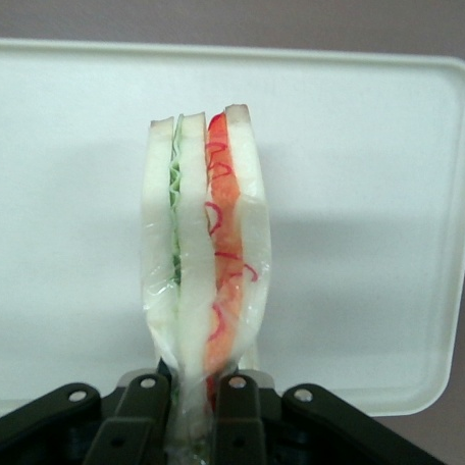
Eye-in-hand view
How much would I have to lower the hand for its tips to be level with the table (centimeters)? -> 13.0
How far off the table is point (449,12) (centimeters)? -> 0.0
